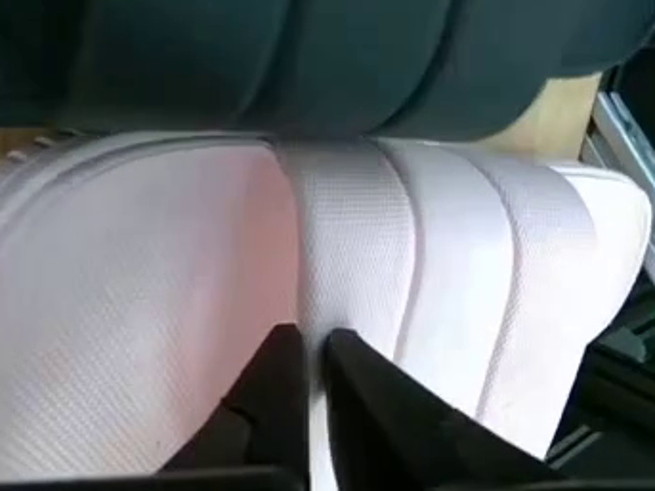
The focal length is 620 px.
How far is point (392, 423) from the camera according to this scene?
7.1cm

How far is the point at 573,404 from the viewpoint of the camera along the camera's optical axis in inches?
10.44

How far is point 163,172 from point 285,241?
0.086 ft

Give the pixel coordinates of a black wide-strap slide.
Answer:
(216, 6)

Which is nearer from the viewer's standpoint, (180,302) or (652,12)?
(180,302)

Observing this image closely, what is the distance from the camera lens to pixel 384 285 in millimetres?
114

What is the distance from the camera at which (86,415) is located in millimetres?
99

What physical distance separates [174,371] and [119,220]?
29 mm

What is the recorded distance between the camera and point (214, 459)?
0.06m

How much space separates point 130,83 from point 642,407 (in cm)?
24.4

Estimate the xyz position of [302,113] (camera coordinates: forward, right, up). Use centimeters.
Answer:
(9.0, -0.4, 1.9)

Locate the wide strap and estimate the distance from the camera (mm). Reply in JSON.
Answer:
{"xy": [447, 255], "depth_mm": 124}

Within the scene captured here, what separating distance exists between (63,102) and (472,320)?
0.09m

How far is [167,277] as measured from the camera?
0.337 feet

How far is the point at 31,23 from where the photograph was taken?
6.9 cm

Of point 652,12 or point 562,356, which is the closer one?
point 562,356

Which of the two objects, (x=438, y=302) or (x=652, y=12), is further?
(x=652, y=12)

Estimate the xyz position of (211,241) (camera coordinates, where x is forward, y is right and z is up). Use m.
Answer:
(0.107, -0.020, 0.001)

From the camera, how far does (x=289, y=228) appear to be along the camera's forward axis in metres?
0.11
